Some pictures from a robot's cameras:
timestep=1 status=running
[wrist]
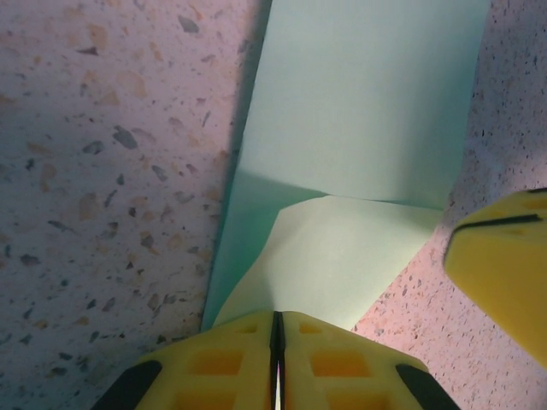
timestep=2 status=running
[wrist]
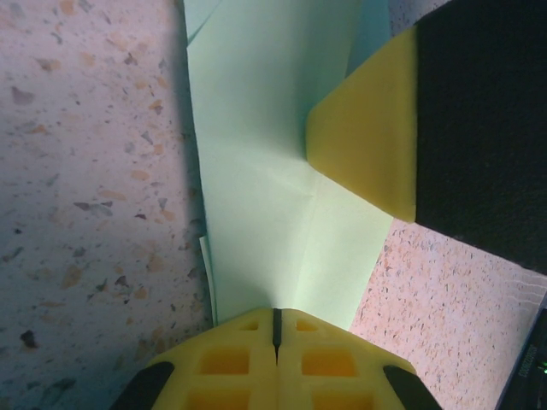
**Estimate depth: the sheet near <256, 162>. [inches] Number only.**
3.4

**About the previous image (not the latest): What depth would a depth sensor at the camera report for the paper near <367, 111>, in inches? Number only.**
4.0

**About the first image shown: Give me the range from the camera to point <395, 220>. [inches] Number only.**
4.6

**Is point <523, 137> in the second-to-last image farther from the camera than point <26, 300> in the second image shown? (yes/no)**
Yes.

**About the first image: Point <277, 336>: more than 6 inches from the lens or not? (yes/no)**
No.

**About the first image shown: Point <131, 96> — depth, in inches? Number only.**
2.5

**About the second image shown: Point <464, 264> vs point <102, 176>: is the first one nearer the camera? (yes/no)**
No.

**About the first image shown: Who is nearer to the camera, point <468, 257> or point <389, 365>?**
point <389, 365>

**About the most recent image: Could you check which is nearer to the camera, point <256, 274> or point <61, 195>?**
point <61, 195>

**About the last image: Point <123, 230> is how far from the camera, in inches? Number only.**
2.7

